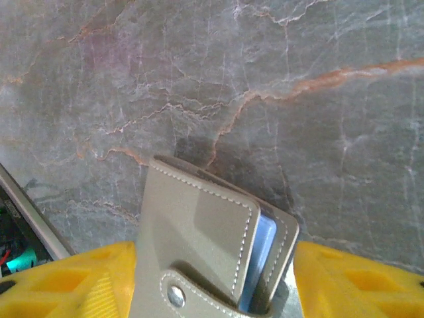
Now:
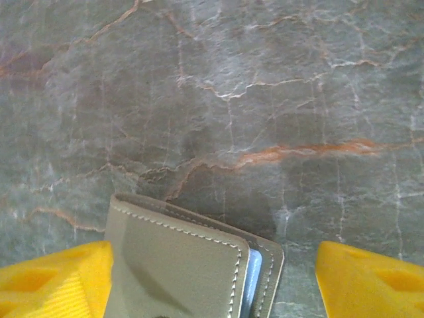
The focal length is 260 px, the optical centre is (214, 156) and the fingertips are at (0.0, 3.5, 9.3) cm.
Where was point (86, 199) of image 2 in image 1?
[149, 138]
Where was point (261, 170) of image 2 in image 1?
[318, 98]
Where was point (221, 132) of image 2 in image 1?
[276, 60]
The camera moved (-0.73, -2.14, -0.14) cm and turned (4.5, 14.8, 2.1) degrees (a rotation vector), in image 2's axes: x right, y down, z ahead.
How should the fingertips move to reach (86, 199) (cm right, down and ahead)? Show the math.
Same point in image 1: (149, 138)
Lens distortion: small
With the camera's turn undone = (149, 138) rotated by (-4.5, -14.8, -2.1) degrees = (71, 162)
Shift in y = 162 - 199 = -37 px
Pixels from centre = 162 - 156 = 6 px
Depth = (focal length * move down - pixels from centre * move ahead) / shift = (260 * (-2.14) - 6 * (-0.14)) / (-37) = (-556.4 - (-0.84)) / (-37) = -555.56 / (-37) = 15.0 cm
Right of the camera = (x - centre x) * depth / focal length = (86 - 214) * 15.0 / 260 = -7.4 cm
Down from the camera = (y - centre y) * depth / focal length = (199 - 156) * 15.0 / 260 = 2.5 cm
Offset = (right, down, depth) - fingertips = (-7.4, 2.5, 15.0) - (0.0, 3.5, 9.3) = (-7.4, -1.0, 5.7) cm
Between the fingers? no
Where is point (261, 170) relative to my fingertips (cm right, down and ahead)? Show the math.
Same point in image 1: (318, 98)
Lens distortion: small
With the camera's turn undone = (318, 98) rotated by (-4.5, -14.8, -2.1) degrees = (243, 120)
Shift in y = 120 - 170 = -50 px
Pixels from centre = 120 - 156 = -36 px
Depth = (focal length * move down - pixels from centre * move ahead) / shift = (260 * (-2.14) - (-36) * (-0.14)) / (-50) = (-556.4 - 5.04) / (-50) = -561.44 / (-50) = 11.2 cm
Right of the camera = (x - centre x) * depth / focal length = (261 - 214) * 11.2 / 260 = 2.0 cm
Down from the camera = (y - centre y) * depth / focal length = (170 - 156) * 11.2 / 260 = 0.6 cm
Offset = (right, down, depth) - fingertips = (2.0, 0.6, 11.2) - (0.0, 3.5, 9.3) = (2.0, -2.9, 1.9) cm
Between the fingers? no
